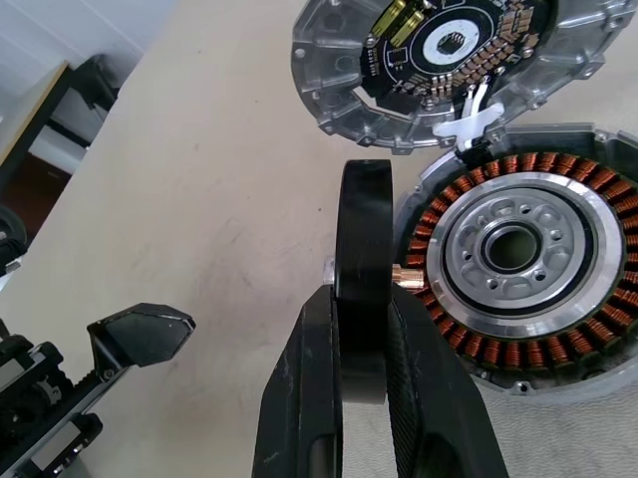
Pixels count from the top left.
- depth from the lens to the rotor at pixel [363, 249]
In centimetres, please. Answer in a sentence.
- That's 8.7 centimeters.
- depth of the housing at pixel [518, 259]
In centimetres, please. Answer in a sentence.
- That's 12.4 centimeters.
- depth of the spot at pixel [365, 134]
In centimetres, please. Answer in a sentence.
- That's 13.5 centimeters.
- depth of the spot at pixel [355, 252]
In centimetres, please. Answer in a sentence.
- That's 8.7 centimeters.
